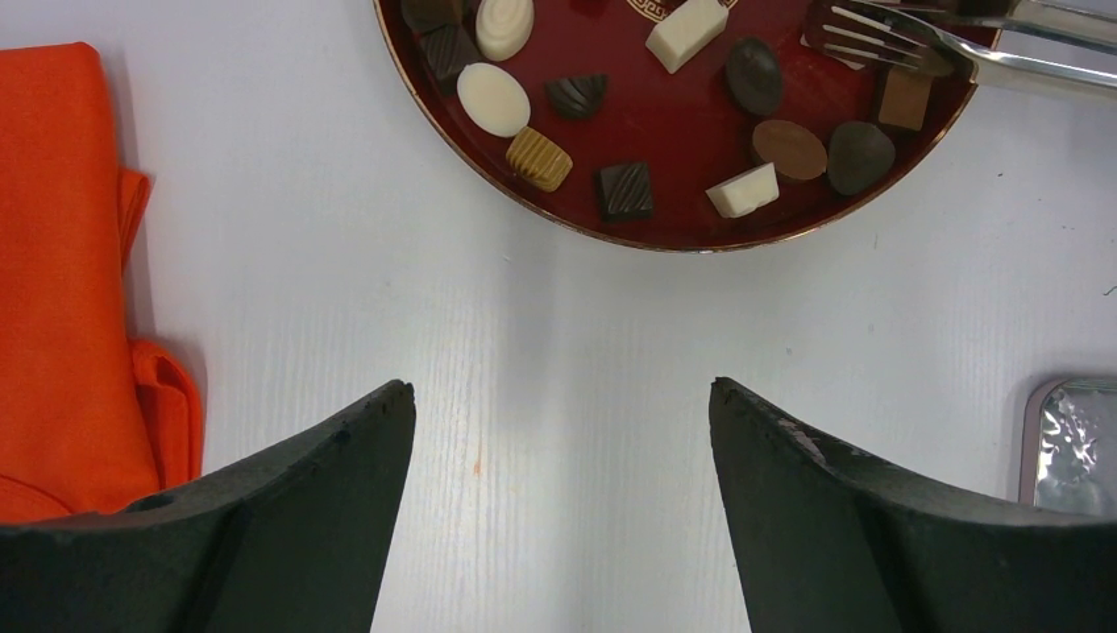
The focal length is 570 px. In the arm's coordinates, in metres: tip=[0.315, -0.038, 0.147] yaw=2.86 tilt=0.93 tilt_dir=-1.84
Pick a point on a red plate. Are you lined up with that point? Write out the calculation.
Red plate: pixel (668, 121)
Going straight down, the gripper lands at: (568, 369)
Gap right in the image ≈ 0.051 m
Gap up in the image ≈ 0.121 m
Image right, in the arm's axes = (cos(yaw), sin(yaw)) = (cos(2.86), sin(2.86)) = (-0.961, 0.278)
Image up, in the arm's axes = (-sin(yaw), cos(yaw)) = (-0.278, -0.961)
Move = gap right × image right + gap up × image up = 0.051 × (-0.961, 0.278) + 0.121 × (-0.278, -0.961) = (-0.083, -0.102) m
Goal = tip + move = (0.315, -0.038) + (-0.083, -0.102) = (0.232, -0.140) m
Length of the move = √((-0.083)² + (-0.102)²) = 0.132 m
Lined up (within 0.02 m)? 0.132 ≥ 0.02, so no
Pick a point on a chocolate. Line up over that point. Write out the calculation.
Chocolate: pixel (576, 92)
Going straight down, the gripper lands at: (568, 369)
Gap right in the image ≈ 0.005 m
Gap up in the image ≈ 0.129 m
Image right, in the arm's axes = (cos(yaw), sin(yaw)) = (cos(2.86), sin(2.86)) = (-0.961, 0.278)
Image up, in the arm's axes = (-sin(yaw), cos(yaw)) = (-0.278, -0.961)
Move = gap right × image right + gap up × image up = 0.005 × (-0.961, 0.278) + 0.129 × (-0.278, -0.961) = (-0.041, -0.123) m
Goal = tip + move = (0.315, -0.038) + (-0.041, -0.123) = (0.274, -0.161) m
Length of the move = √((-0.041)² + (-0.123)²) = 0.130 m
Lined up to begin with (within 0.02 m)? 0.130 ≥ 0.02, so no
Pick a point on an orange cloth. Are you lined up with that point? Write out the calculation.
Orange cloth: pixel (99, 394)
Going straight down, the gripper lands at: (568, 369)
Gap right in the image ≈ -0.219 m
Gap up in the image ≈ -0.009 m
Image right, in the arm's axes = (cos(yaw), sin(yaw)) = (cos(2.86), sin(2.86)) = (-0.961, 0.278)
Image up, in the arm's axes = (-sin(yaw), cos(yaw)) = (-0.278, -0.961)
Move = gap right × image right + gap up × image up = -0.219 × (-0.961, 0.278) + (-0.009) × (-0.278, -0.961) = (0.213, -0.052) m
Goal = tip + move = (0.315, -0.038) + (0.213, -0.052) = (0.528, -0.090) m
Length of the move = √(0.213² + (-0.052)²) = 0.219 m
Lined up (within 0.02 m)? 0.219 ≥ 0.02, so no
